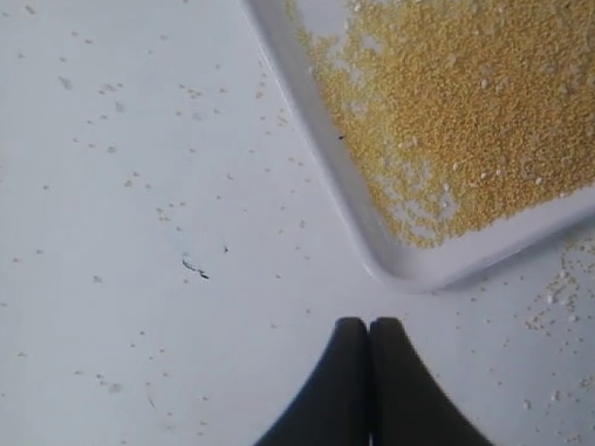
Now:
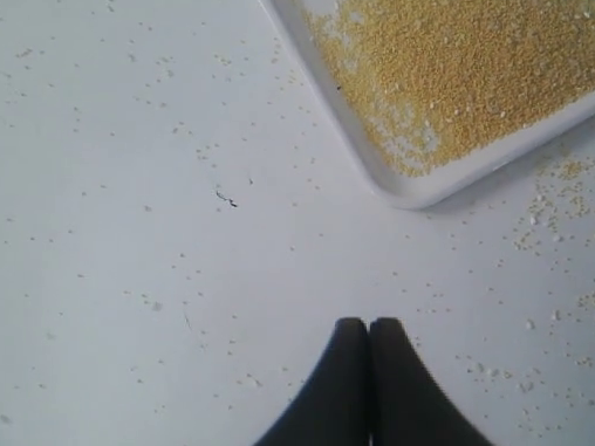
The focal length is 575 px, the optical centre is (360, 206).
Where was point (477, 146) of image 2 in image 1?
[502, 216]
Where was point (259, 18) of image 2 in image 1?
[240, 33]
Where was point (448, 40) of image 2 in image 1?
[486, 83]
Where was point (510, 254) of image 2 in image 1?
[518, 335]
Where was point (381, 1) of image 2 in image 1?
[406, 23]
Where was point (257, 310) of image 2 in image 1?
[233, 392]
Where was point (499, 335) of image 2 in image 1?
[492, 415]
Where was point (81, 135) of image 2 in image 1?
[8, 189]
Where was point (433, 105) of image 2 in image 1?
[457, 166]
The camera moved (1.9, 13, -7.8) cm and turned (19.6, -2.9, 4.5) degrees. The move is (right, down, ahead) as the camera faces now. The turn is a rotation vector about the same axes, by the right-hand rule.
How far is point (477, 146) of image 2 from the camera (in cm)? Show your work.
Match in image 1: (502, 216)
Lens distortion: small
Without the rotation = (502, 216) rotated by (-19.6, 2.9, -4.5) degrees = (552, 410)
Parallax in y = 410 - 146 = 264 px
Pixels from centre = 410 - 206 = 204 px
Depth = (focal length × move down - pixels from centre × move ahead) / parallax = (575 × 13 - 204 × (-7.8)) / 264 = (7475 - (-1591.2)) / 264 = 9066.2 / 264 = 34.3 cm
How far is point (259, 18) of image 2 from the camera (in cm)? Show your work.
Match in image 1: (240, 33)
Lens distortion: small
Without the rotation = (240, 33) rotated by (-19.6, 2.9, -4.5) degrees = (269, 243)
Parallax in y = 243 - 18 = 225 px
Pixels from centre = 243 - 206 = 37 px
Depth = (focal length × move down - pixels from centre × move ahead) / parallax = (575 × 13 - 37 × (-7.8)) / 225 = (7475 - (-288.6)) / 225 = 7763.6 / 225 = 34.5 cm
